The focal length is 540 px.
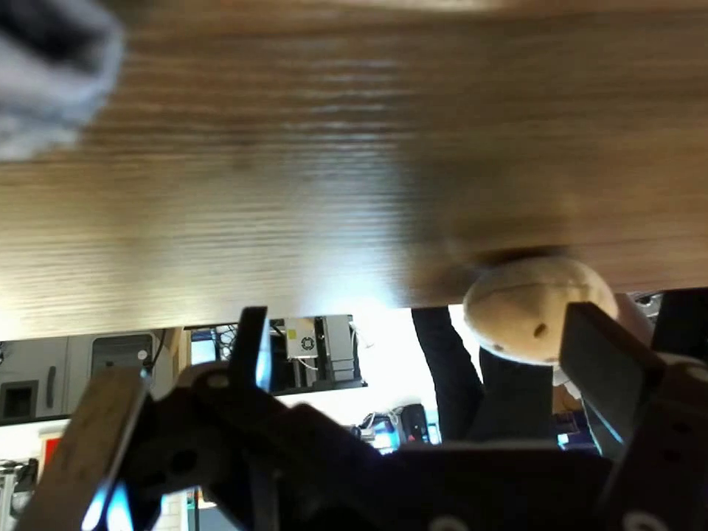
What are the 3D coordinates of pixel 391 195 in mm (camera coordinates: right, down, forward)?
(9, -17, 129)

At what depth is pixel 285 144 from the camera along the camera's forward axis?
0.106 metres

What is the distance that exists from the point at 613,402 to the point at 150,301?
0.449ft

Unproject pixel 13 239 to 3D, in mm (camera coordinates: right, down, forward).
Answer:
(-81, -6, 125)

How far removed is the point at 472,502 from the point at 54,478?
64mm

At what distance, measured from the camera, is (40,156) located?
0.324 feet

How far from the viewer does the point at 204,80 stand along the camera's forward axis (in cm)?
8.7

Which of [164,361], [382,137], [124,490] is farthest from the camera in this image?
[164,361]

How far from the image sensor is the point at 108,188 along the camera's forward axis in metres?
0.112

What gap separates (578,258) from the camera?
182 mm

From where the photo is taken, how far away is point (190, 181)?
4.46 inches

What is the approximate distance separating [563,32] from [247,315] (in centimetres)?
9.9

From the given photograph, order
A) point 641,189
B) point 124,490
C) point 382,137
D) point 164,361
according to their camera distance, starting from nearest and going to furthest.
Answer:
point 124,490 → point 382,137 → point 641,189 → point 164,361

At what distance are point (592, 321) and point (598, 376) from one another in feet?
0.048

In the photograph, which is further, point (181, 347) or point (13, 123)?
point (181, 347)

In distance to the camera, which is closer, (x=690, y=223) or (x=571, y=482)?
(x=571, y=482)

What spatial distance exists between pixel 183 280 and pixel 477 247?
0.291ft

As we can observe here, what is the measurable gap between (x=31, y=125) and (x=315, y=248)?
0.079m

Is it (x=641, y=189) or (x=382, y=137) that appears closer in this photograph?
(x=382, y=137)

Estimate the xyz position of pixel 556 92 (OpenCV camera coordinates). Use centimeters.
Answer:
(3.7, -3.2, 10.2)

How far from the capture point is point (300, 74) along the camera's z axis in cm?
8.9

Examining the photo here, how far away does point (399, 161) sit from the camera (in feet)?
0.381

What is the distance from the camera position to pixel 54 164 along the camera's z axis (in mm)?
102
